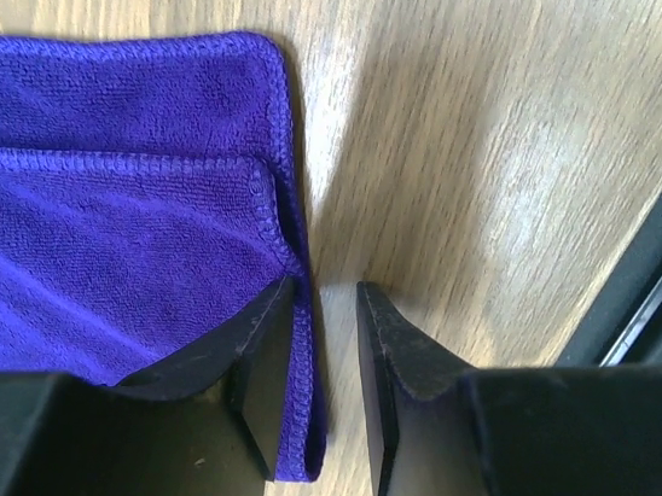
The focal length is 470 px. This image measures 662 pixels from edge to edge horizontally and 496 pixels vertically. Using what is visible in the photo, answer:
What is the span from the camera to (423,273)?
0.469 feet

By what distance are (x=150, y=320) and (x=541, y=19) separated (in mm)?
151

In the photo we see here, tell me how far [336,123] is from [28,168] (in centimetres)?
10.1

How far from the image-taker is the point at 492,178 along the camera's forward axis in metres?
0.125

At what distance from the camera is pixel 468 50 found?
4.44 inches

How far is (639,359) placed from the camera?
0.139m

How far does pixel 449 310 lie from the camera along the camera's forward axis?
0.482 ft

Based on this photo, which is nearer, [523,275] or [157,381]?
[157,381]

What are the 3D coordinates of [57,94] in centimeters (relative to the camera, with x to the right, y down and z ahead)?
(-8.4, -4.7, 14.4)

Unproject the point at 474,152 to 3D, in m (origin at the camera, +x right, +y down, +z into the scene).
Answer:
(0.038, -0.025, 0.123)

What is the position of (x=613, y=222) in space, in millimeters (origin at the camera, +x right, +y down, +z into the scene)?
(75, -7, 122)

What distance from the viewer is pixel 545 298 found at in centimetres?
13.7

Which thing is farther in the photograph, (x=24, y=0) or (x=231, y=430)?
(x=24, y=0)

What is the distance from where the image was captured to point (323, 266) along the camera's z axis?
15.1 centimetres

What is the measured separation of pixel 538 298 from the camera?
0.137 metres

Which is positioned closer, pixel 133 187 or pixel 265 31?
pixel 265 31

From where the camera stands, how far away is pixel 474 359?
15.2 cm

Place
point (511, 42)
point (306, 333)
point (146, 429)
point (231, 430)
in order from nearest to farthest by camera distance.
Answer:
point (146, 429) < point (231, 430) < point (511, 42) < point (306, 333)

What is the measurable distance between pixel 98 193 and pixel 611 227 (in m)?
0.152

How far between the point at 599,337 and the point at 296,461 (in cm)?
10.8

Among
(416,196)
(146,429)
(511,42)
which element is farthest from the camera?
(416,196)

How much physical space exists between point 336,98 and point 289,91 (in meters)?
0.013

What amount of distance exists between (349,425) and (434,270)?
0.247 feet
